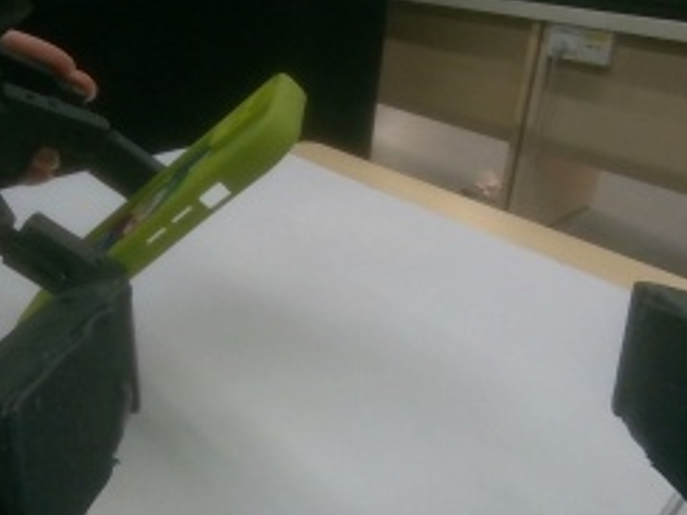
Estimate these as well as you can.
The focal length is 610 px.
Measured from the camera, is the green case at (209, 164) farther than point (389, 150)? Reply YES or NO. NO
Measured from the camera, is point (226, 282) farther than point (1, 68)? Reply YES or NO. YES
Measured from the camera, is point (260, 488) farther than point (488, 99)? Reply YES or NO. NO
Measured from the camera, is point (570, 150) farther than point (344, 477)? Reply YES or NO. YES
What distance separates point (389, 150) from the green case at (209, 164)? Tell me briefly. Looks like 260.8 centimeters.
